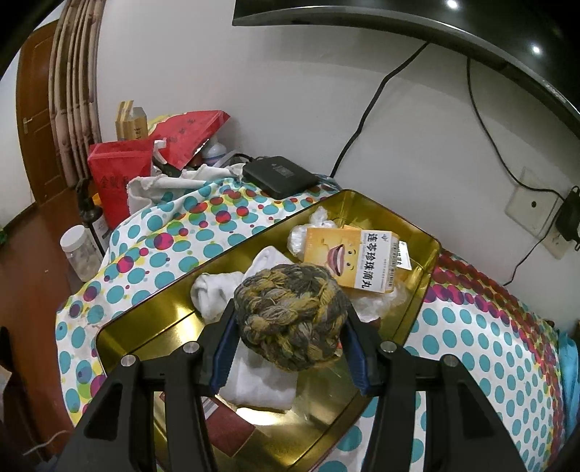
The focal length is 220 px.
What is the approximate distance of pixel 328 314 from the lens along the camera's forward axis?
86 millimetres

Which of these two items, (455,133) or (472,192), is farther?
(472,192)

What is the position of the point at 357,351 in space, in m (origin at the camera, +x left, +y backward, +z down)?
(-0.026, -0.076, 0.040)

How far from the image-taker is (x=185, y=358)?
0.214ft

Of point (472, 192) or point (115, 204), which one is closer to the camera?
point (472, 192)

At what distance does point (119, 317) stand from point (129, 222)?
226mm

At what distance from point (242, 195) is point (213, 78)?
38.3 centimetres

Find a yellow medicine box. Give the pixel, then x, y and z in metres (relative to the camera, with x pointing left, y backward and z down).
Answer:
[351, 257], at (-0.054, -0.186, 0.010)

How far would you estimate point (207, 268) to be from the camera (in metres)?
0.173

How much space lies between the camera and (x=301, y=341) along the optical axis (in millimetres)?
81

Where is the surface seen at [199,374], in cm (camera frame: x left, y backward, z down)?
(3.1, -6.4, 4.4)

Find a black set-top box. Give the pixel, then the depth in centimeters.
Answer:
(279, 176), 37.6 centimeters

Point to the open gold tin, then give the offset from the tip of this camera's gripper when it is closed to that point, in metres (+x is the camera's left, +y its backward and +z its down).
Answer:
[137, 316], offset (0.116, -0.006, 0.016)

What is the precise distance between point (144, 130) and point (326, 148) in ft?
1.248

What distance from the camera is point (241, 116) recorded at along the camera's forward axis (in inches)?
17.75

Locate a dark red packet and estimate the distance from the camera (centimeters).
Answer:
(225, 425), 10.0 centimeters

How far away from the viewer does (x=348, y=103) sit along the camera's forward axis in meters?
0.312

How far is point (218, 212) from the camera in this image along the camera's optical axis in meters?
0.307

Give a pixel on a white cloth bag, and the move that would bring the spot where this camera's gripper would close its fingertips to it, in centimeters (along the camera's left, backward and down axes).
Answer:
(144, 189), offset (23.5, -16.9, -12.9)

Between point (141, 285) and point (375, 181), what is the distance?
1.256 ft

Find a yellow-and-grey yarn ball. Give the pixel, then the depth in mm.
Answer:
(290, 312), 81 mm

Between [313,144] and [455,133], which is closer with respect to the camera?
[455,133]

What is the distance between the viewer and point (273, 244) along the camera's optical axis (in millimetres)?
222
